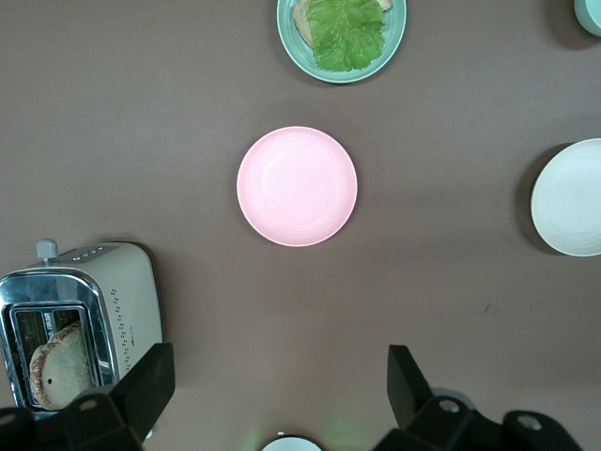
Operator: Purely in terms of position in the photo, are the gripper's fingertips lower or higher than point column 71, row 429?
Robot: The gripper's fingertips are higher in the photo.
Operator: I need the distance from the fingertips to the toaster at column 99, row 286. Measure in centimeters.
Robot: The fingertips are 42.3 cm from the toaster at column 99, row 286.
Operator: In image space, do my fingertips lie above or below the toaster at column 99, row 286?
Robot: The fingertips appear below the toaster at column 99, row 286 in the photo.
